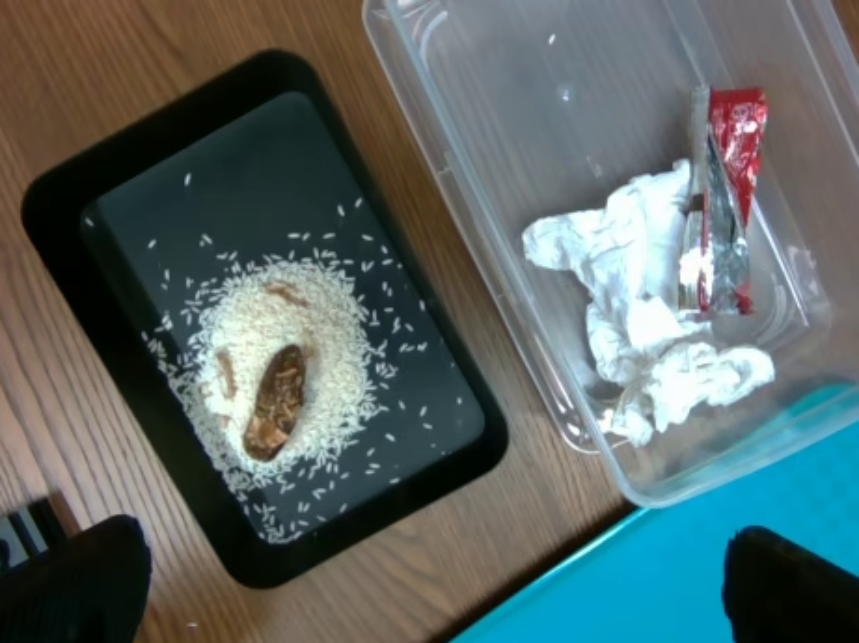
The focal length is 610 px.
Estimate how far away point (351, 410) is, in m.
0.383
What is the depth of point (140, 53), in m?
0.363
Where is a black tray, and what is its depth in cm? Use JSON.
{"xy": [248, 136], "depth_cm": 36.8}
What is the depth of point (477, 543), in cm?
39.6
